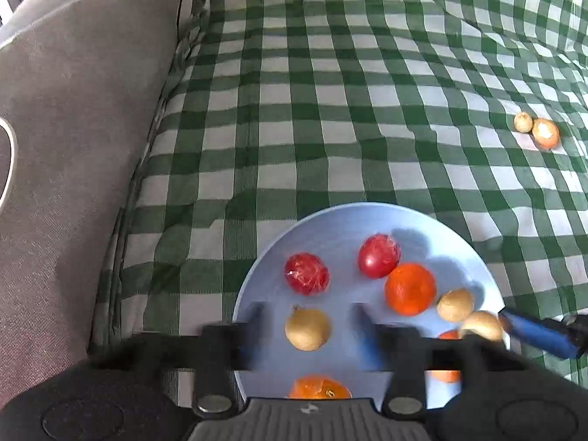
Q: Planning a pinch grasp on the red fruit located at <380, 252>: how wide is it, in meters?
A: 0.032 m or so.
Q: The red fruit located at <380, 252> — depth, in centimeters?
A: 22.3 cm.
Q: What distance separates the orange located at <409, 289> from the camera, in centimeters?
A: It's about 20.7 cm away.
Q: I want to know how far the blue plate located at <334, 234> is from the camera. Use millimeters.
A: It's 237 mm away.
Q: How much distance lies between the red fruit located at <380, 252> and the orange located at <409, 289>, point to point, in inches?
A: Roughly 1.3 in in a straight line.
